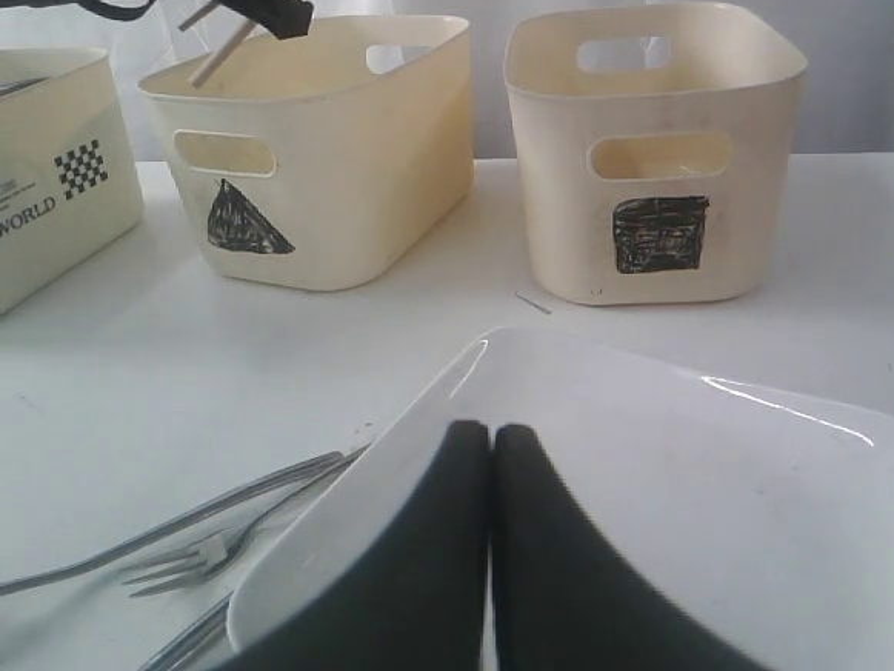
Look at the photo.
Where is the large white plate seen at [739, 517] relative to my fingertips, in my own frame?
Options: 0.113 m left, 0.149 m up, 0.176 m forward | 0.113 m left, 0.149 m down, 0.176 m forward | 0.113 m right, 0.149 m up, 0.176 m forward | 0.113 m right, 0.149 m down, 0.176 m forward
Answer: 0.113 m right, 0.149 m down, 0.176 m forward
